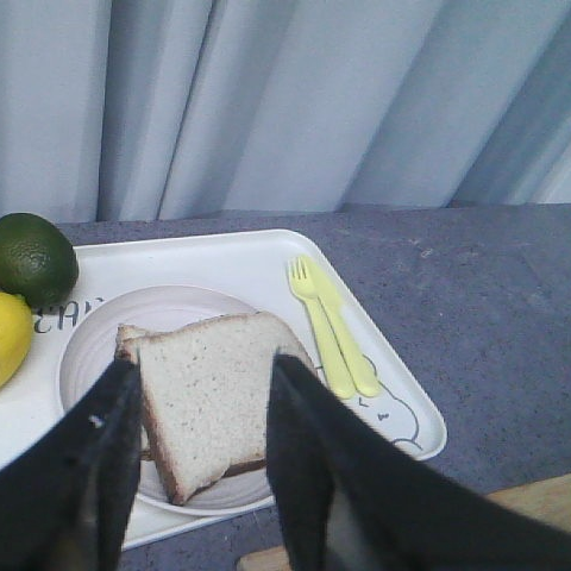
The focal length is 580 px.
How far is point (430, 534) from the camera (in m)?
0.062
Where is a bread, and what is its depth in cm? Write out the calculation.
Pixel: (206, 369)
Endpoints: (201, 321), (252, 468)
Apparent span = √((252 - 201)² + (468 - 321)²) = 156 px
Real span ≈ 10.6 cm
Distance = focal length × real span / apparent span = 580 × 10.6 / 156 = 39.4 cm
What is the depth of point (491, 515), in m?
0.065
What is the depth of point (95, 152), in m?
0.522
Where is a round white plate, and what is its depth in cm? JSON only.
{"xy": [163, 308], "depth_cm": 51.7}
